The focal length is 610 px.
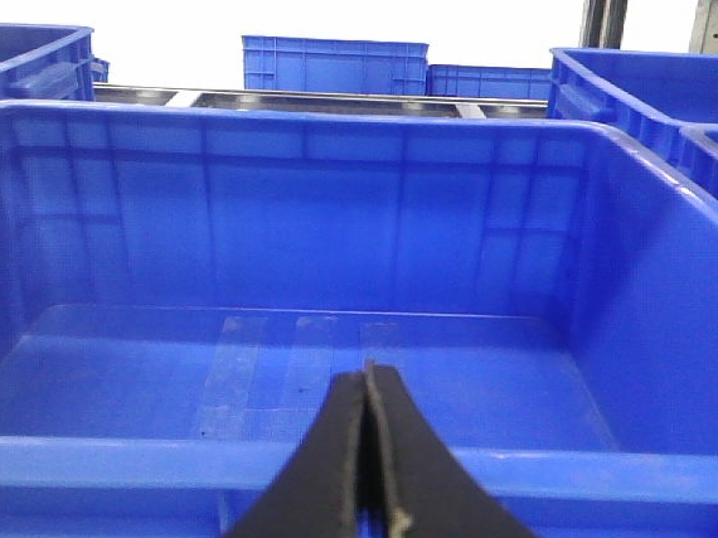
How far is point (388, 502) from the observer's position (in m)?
0.075

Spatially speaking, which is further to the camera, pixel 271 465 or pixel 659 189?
pixel 659 189

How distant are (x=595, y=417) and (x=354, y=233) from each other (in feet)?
0.629

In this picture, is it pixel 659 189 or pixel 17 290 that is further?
pixel 17 290

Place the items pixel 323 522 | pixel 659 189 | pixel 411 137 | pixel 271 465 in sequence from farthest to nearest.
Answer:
pixel 411 137 → pixel 659 189 → pixel 271 465 → pixel 323 522

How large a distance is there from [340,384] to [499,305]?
0.370 metres

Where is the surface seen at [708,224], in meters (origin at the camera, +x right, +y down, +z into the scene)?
(0.159, -0.020, 0.281)

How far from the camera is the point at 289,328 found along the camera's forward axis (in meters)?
0.441

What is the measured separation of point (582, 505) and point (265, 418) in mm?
225

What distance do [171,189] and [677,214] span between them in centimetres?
30.1

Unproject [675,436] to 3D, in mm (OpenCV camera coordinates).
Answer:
(150, 79, 296)

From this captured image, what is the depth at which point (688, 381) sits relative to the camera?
28.9cm

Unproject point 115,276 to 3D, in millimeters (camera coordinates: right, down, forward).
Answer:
(-173, 5, 441)

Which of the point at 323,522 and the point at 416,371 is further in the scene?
the point at 416,371

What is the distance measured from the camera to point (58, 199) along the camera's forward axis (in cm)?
41.3

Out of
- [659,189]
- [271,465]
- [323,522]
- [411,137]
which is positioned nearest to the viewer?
[323,522]

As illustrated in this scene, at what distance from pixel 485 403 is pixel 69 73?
18.31 inches

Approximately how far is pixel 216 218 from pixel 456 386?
0.195 meters

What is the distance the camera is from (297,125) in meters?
0.388

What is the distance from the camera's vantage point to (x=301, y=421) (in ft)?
1.171

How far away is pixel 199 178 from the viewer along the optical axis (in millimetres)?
405

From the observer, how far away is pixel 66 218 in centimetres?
41.9

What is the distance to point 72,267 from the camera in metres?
0.437
